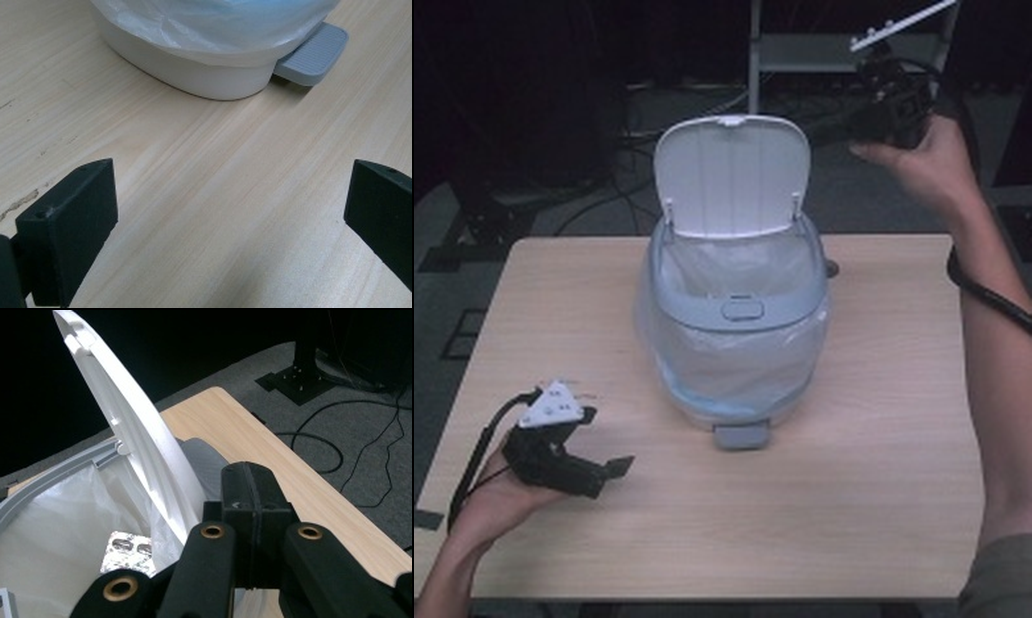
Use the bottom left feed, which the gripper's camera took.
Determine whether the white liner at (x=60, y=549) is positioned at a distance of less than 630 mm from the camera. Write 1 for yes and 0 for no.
1
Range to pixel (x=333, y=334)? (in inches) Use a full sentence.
In this image, the depth of pixel (x=333, y=334) is roughly 56.3 in.
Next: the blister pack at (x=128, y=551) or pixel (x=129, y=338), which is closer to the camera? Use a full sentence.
In the comparison between the blister pack at (x=128, y=551) and pixel (x=129, y=338), the closer to the camera is the blister pack at (x=128, y=551).
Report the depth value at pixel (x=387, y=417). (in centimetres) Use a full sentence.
In this image, the depth of pixel (x=387, y=417) is roughly 134.2 cm.
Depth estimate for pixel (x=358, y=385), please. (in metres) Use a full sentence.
In camera coordinates, pixel (x=358, y=385) has a depth of 1.475 m.
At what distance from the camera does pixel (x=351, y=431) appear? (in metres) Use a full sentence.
Pixel (x=351, y=431) appears at a camera distance of 1.329 m.
